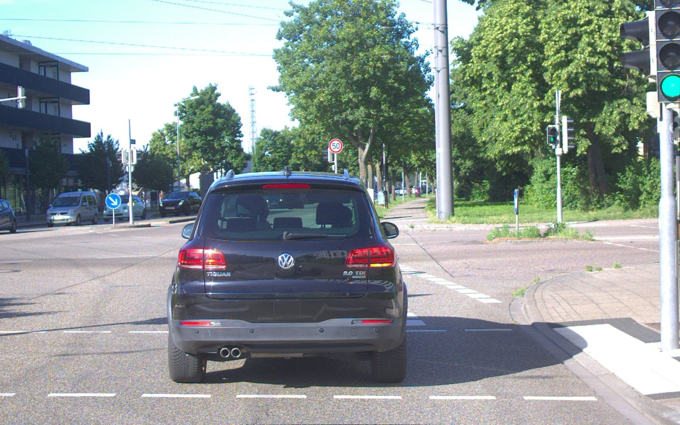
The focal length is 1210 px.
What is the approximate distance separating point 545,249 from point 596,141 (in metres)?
14.3

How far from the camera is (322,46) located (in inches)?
2494

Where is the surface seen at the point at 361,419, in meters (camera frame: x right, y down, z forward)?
(0.16, 1.41, 8.17)

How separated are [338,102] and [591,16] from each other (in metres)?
20.4

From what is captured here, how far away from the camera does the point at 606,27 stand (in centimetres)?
3962

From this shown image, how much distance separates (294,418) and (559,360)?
11.6 ft

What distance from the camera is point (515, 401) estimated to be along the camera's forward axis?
350 inches

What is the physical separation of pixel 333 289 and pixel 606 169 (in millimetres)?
35713

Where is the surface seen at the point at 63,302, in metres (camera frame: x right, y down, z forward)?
(-3.67, 1.25, 16.26)

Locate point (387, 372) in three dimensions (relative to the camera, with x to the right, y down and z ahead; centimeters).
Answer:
(37, 121, 905)

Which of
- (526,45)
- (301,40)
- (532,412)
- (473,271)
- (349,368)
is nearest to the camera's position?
(532,412)

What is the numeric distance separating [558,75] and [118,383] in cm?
3201

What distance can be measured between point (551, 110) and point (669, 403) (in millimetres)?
32478

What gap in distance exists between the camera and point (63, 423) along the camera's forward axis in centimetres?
789

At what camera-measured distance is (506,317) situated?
1422cm

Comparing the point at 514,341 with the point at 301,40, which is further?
the point at 301,40

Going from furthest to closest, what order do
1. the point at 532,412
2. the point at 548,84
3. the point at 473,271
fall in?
the point at 548,84
the point at 473,271
the point at 532,412

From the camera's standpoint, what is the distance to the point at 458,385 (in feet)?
31.1

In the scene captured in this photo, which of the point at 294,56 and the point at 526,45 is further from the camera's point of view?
the point at 294,56

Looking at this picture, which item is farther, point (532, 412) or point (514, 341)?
point (514, 341)

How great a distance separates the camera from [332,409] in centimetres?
845

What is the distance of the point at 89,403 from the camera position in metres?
8.61

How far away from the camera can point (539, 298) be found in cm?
1536
